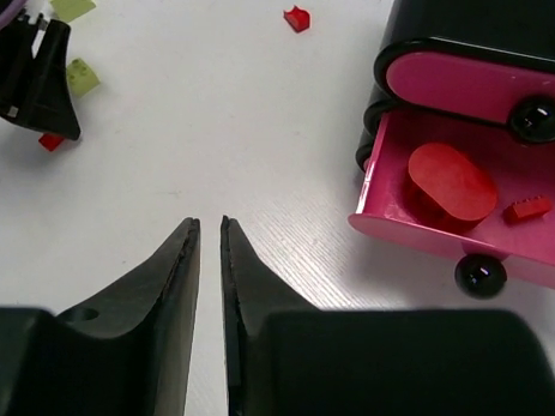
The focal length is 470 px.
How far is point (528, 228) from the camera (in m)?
0.323
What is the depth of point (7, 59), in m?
0.397
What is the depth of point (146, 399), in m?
0.067
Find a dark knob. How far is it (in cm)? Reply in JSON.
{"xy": [478, 275], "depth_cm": 29.2}
